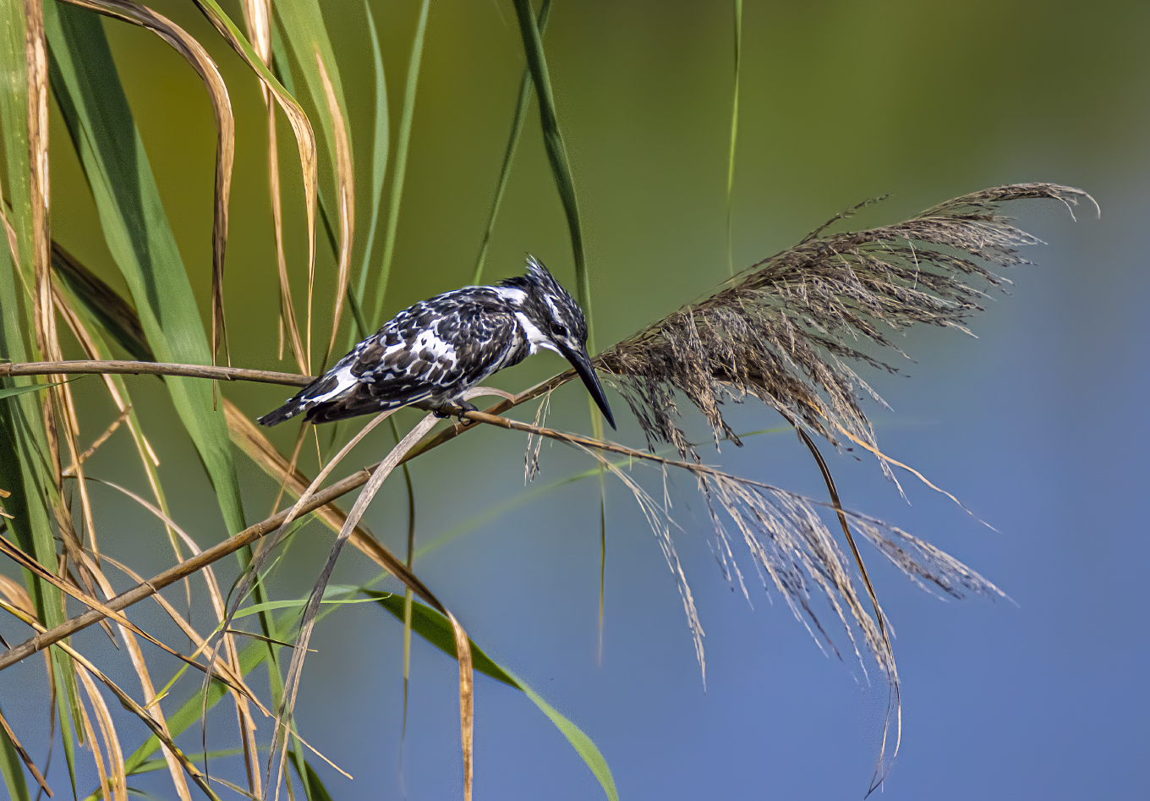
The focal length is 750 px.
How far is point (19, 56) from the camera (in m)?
0.335
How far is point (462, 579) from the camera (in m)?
0.615
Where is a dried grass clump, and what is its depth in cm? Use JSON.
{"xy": [820, 318], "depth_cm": 41.1}
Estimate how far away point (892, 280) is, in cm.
40.6
